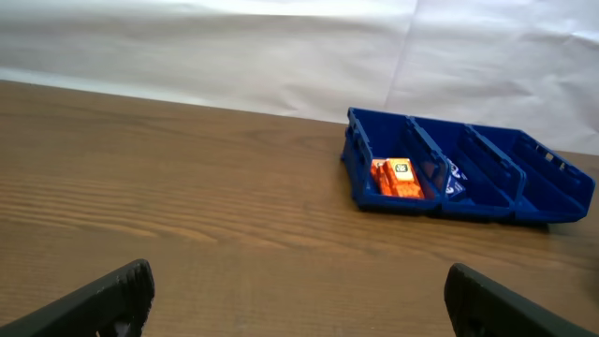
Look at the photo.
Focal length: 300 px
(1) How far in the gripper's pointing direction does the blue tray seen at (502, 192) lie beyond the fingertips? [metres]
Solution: 0.283 metres
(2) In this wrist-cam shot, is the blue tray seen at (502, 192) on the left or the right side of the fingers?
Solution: right
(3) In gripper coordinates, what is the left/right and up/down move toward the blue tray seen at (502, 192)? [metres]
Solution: 0.254 metres to the right, then 0.128 metres down
